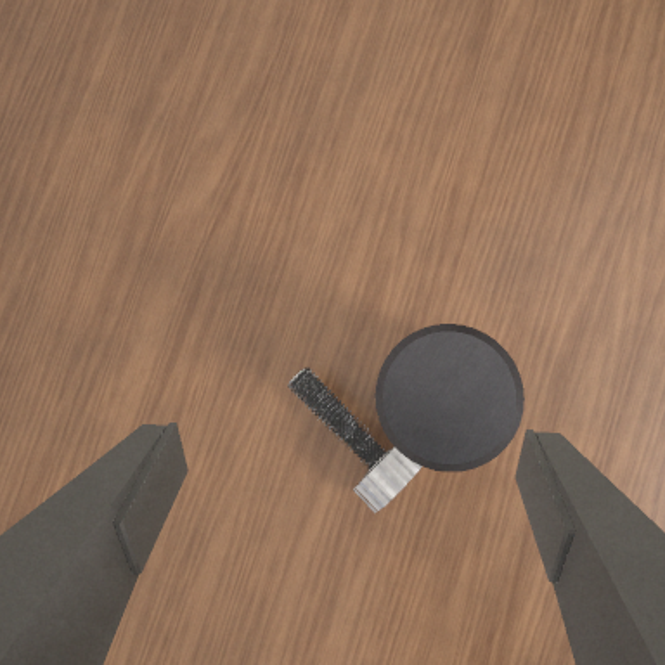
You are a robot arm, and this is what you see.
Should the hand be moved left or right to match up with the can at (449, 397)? right
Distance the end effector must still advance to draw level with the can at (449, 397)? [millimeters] ~81 mm
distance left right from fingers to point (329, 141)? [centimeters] 3.0 cm left
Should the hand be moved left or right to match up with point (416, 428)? right
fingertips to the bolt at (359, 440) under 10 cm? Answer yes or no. no
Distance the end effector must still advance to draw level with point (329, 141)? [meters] ~0.298 m
